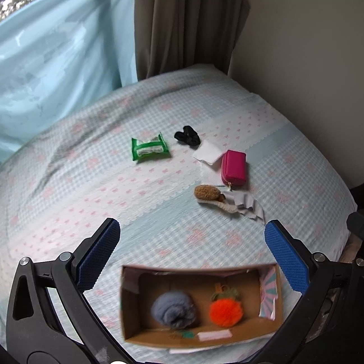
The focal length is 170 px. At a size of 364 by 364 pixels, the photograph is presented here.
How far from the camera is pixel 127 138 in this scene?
54.2 cm

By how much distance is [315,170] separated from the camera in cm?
50.8

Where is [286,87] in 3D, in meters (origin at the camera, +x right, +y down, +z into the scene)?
(0.508, -0.460, 0.637)

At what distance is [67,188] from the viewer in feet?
1.49

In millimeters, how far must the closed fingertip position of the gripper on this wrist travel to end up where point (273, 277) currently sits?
295

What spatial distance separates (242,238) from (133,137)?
1.486 feet

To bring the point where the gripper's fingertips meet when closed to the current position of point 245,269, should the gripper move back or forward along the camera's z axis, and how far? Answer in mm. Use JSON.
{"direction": "forward", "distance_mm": 155}

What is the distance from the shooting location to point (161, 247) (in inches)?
15.75

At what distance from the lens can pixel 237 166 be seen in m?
0.46

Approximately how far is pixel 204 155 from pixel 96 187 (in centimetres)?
33.1

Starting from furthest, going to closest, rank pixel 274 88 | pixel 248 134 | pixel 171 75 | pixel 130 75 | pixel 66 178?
pixel 130 75 > pixel 274 88 > pixel 171 75 > pixel 248 134 > pixel 66 178

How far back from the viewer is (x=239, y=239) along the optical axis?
409mm

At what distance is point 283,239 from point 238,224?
36.5 centimetres

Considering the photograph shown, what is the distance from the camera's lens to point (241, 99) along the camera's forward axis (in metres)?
0.66

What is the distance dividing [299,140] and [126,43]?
932 mm

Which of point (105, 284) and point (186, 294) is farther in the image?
point (105, 284)

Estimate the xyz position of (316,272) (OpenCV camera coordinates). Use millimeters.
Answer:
(61, 43, 53)

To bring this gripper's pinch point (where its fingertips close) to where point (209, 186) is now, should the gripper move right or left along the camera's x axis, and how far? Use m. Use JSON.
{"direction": "right", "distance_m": 0.060}

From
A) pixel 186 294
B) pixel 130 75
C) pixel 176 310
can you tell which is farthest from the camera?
pixel 130 75

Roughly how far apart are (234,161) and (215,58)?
76.1cm

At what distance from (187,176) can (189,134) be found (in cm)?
13.3

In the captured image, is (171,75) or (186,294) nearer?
(186,294)

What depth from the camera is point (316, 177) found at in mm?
493

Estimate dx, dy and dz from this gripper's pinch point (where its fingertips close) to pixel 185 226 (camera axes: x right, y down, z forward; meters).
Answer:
(0.001, 0.086, 0.295)

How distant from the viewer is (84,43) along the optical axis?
1.677 feet

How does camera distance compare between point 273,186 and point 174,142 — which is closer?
point 273,186

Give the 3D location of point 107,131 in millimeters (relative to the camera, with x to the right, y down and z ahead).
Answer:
(-265, -171, 550)
